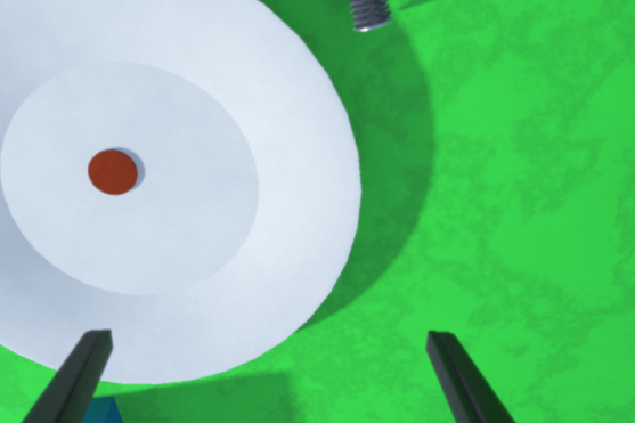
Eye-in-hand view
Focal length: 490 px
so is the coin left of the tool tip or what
Yes
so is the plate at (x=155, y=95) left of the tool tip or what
Yes
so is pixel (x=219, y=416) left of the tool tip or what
Yes
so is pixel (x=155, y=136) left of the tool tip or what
Yes
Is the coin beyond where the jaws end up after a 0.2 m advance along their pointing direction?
No
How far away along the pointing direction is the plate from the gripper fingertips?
0.104 m
